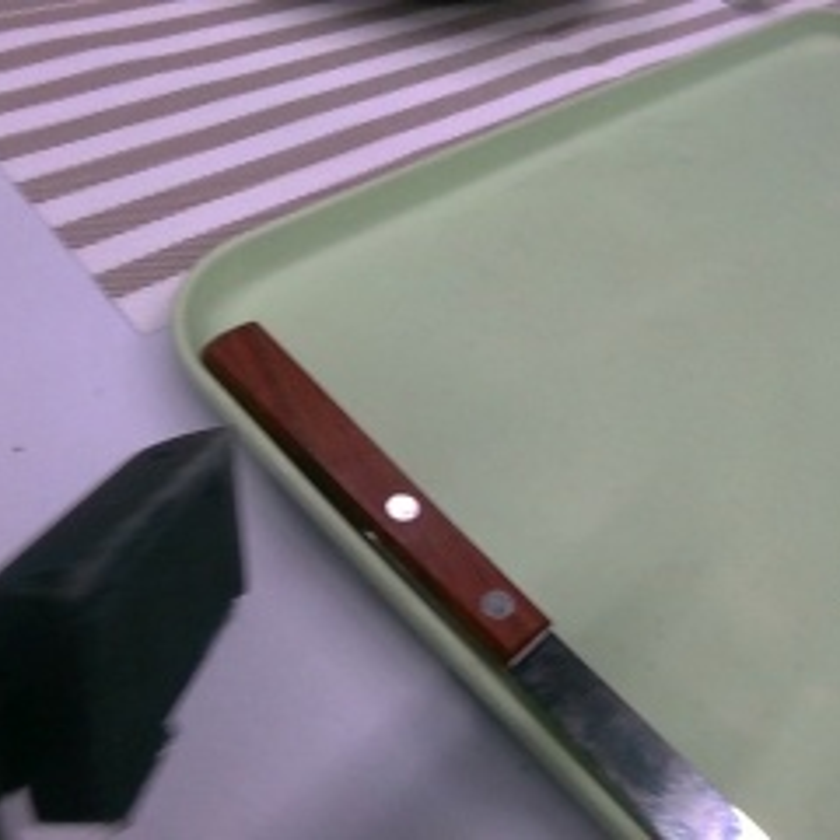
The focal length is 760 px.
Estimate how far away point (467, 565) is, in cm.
15.2
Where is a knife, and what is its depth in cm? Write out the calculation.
Pixel: (624, 754)
Edge pixels: (456, 620), (504, 574)
Apparent size = sqrt((504 - 456)^2 + (620 - 574)^2) = 66 px
Actual size ≈ 1.3 cm
Depth = focal length * actual size / apparent size = 760 * 1.3 / 66 = 15.0 cm
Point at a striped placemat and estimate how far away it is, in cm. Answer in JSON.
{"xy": [169, 117], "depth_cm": 24.5}
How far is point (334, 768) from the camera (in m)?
0.137
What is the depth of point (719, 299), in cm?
23.4
